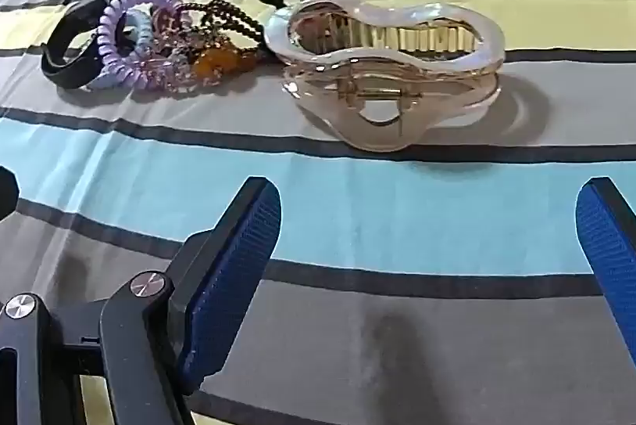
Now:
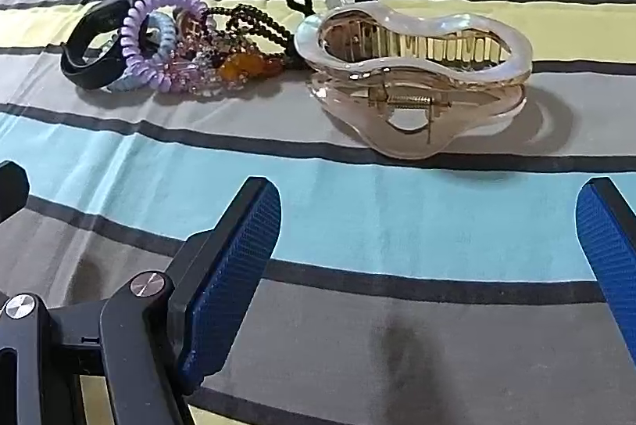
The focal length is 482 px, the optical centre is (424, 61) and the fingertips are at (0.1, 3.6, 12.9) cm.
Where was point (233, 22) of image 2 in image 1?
[207, 17]
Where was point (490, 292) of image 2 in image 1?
[464, 286]
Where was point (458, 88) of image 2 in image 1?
[428, 78]
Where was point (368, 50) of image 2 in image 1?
[340, 42]
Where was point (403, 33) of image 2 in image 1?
[374, 24]
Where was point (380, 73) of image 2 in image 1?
[348, 65]
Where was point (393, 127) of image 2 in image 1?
[364, 119]
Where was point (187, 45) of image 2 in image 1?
[163, 41]
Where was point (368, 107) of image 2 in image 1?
[338, 100]
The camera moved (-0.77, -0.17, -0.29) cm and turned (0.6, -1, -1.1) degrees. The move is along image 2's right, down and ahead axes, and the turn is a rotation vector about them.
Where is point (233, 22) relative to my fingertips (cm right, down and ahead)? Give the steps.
Match in image 1: (207, 17)
Lens distortion: too large to triangulate
Estimated depth ≈ 22.2 cm
Right of the camera ≈ -9.4 cm
Down from the camera ≈ -1.9 cm
From the fingertips = (right, down, depth) - fingertips = (-9.4, -1.9, 22.2) - (0.1, 3.6, 12.9) = (-9.5, -5.5, 9.3) cm
Between the fingers? no
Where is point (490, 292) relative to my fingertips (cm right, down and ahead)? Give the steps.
Match in image 1: (464, 286)
Lens distortion: too large to triangulate
Estimated depth ≈ 14.0 cm
Right of the camera ≈ 2.1 cm
Down from the camera ≈ 7.3 cm
From the fingertips = (right, down, depth) - fingertips = (2.1, 7.3, 14.0) - (0.1, 3.6, 12.9) = (2.0, 3.7, 1.1) cm
Between the fingers? no
